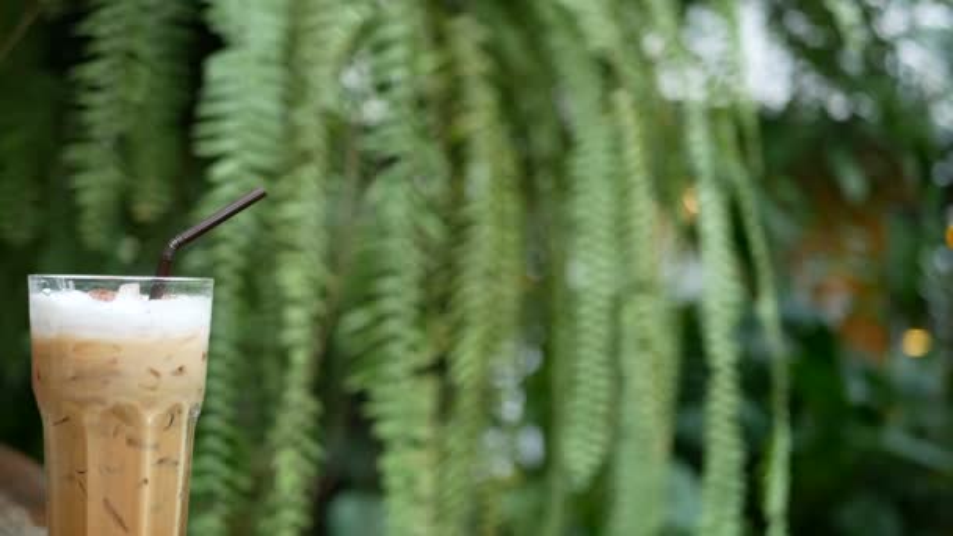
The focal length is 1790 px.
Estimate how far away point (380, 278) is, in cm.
101.6
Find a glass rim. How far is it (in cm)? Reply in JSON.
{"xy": [119, 278], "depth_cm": 80.7}
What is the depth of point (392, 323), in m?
0.995
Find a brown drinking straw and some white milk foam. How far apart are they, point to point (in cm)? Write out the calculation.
Brown drinking straw: pixel (196, 234), depth ~ 80.8 cm
White milk foam: pixel (116, 315), depth ~ 81.2 cm
Difference across the image ~ 5.2 cm
Depth difference = 81.2 - 80.8 = 0.4 cm
Total distance = sqrt(difference across the image**2 + depth difference**2) = sqrt(5.2**2 + 0.4**2) = 5.2 cm
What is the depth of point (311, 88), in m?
0.967
